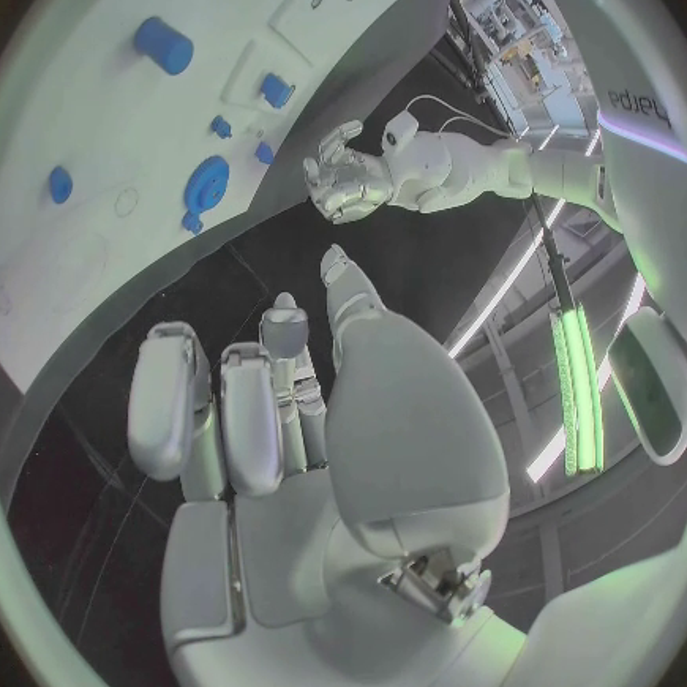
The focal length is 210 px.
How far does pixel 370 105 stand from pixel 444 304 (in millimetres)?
990

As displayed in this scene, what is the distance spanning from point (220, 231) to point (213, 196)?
0.451 ft

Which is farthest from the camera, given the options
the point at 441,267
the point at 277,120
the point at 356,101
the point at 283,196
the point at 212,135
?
the point at 441,267

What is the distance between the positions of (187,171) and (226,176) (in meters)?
0.055

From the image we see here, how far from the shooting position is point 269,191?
0.390m

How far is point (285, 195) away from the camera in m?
0.494

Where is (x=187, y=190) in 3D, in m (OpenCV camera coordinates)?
(-0.168, -0.131, 0.168)

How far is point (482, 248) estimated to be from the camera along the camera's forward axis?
1115 mm

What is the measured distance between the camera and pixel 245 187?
290 millimetres

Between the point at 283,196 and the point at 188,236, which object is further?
the point at 283,196

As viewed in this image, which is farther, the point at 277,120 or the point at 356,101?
the point at 356,101

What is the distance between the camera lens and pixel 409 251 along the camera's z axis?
1054 mm

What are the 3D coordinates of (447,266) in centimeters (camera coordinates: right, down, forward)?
(60.5, -35.9, 111.7)

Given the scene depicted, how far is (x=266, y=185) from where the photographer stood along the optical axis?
35.6 cm

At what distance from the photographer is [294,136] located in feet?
0.979

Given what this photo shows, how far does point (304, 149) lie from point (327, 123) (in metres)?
0.069

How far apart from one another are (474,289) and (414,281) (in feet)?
1.501

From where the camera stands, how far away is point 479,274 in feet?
3.854

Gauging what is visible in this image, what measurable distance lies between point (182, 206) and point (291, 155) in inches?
9.96

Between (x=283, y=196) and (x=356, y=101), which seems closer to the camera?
(x=356, y=101)

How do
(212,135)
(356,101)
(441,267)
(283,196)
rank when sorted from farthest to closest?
1. (441,267)
2. (283,196)
3. (356,101)
4. (212,135)

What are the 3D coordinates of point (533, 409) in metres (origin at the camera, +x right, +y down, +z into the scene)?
(2.281, 0.648, 1.911)

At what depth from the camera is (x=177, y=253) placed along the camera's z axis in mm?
236
